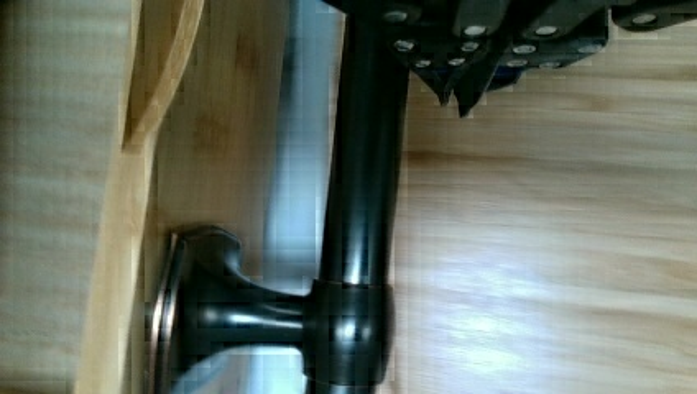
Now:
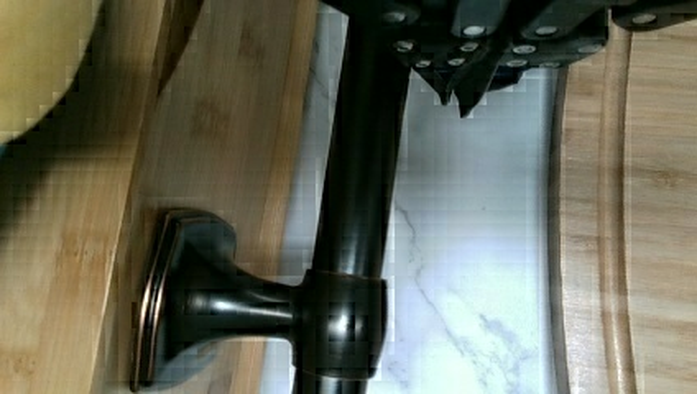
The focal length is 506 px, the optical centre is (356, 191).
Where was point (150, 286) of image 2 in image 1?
moved
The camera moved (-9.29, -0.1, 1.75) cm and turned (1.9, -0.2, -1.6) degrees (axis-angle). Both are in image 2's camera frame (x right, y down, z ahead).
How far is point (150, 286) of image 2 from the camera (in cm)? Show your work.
Match in image 1: it moved, so can't triangulate
Estimated depth ≈ 11.6 cm
